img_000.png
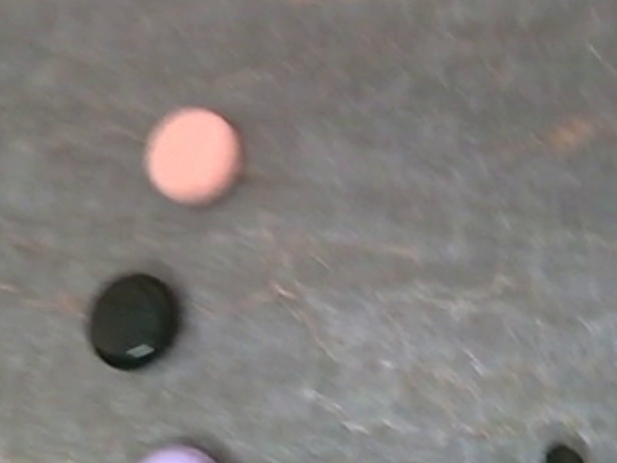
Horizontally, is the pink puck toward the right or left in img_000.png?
Left.
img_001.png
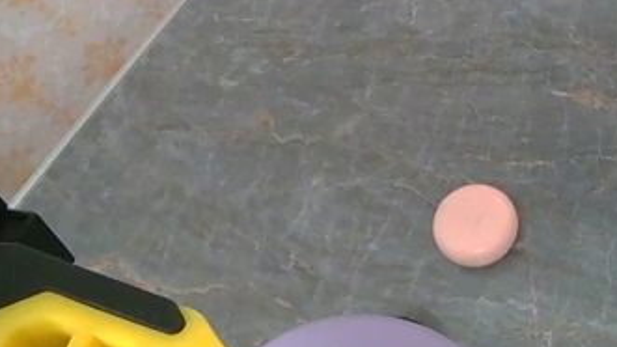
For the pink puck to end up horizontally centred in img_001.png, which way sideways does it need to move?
Left.
